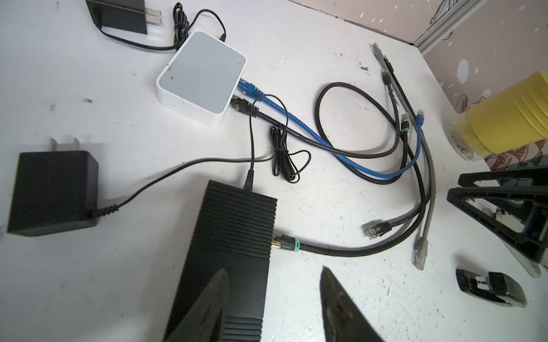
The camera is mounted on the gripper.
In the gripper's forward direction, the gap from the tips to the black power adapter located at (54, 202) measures 41 mm.
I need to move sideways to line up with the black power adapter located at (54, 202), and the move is 138 mm left.
